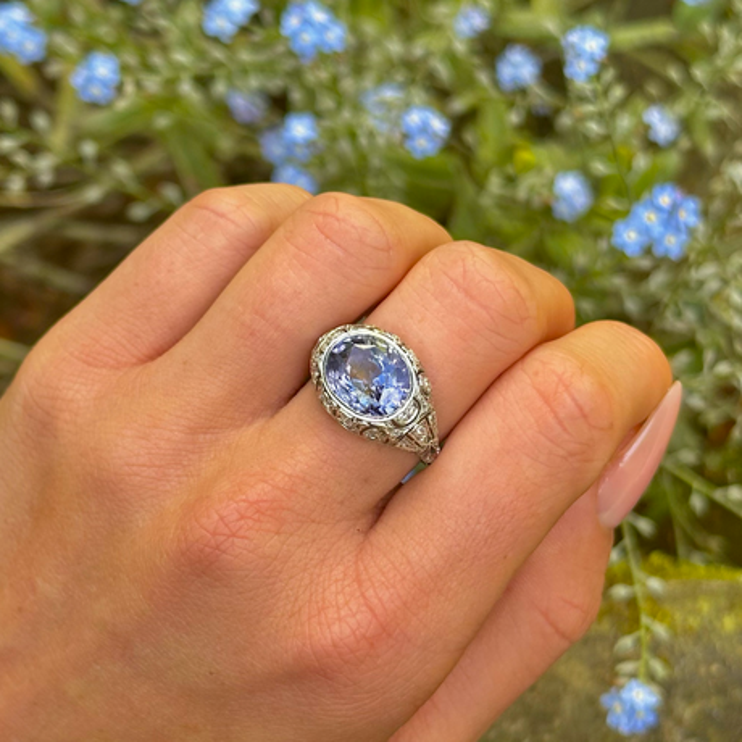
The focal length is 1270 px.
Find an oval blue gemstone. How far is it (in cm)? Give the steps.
Position in the image: (368, 375)
Opposite edges: (333, 345), (404, 404)
Apparent size = √((404 - 333)² + (404 - 345)²) = 92 px
Real size ≈ 1.1 cm
Distance = focal length · real size / apparent size = 1270 · 1.1 / 92 = 15.2 cm
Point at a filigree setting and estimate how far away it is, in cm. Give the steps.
Position in the image: (396, 425)
Opposite edges: (318, 341), (439, 452)
Apparent size = √((439 - 318)² + (452 - 341)²) = 164 px
Real size ≈ 1.9 cm
Distance = focal length · real size / apparent size = 1270 · 1.9 / 164 = 14.7 cm
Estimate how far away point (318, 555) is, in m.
0.15
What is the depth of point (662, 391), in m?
0.16
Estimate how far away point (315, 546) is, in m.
0.15
